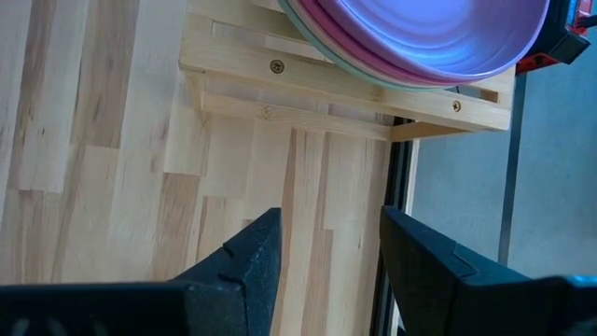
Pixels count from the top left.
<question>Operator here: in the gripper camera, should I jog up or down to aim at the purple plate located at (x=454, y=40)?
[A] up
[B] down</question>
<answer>[A]</answer>
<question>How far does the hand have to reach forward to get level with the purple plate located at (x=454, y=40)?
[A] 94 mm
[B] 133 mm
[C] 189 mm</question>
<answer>[A]</answer>
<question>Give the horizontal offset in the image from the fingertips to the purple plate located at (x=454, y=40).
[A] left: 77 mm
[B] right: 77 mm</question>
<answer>[B]</answer>
